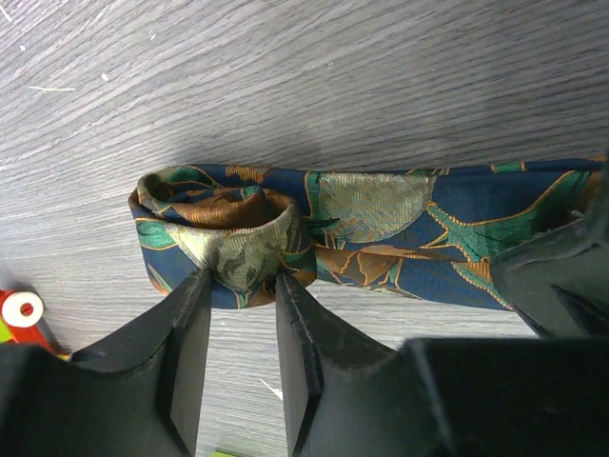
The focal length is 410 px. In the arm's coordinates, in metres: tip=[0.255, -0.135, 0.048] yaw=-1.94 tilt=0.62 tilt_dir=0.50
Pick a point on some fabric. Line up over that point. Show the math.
Fabric: pixel (401, 232)
Going straight down, the gripper lands at: (241, 280)
Error right in the image ≈ 0.048 m
Error up in the image ≈ 0.020 m
Image right, in the arm's axes = (cos(yaw), sin(yaw)) = (cos(-1.94), sin(-1.94)) = (-0.361, -0.933)
Image up, in the arm's axes = (-sin(yaw), cos(yaw)) = (0.933, -0.361)
Move = error right × image right + error up × image up = 0.048 × (-0.361, -0.933) + 0.020 × (0.933, -0.361) = (0.001, -0.052) m
Goal = tip + move = (0.255, -0.135) + (0.001, -0.052) = (0.256, -0.187) m
Distance to move = √(0.001² + (-0.052)²) = 0.052 m
Lined up before moving (within 0.02 m)? 0.052 ≥ 0.02, so no
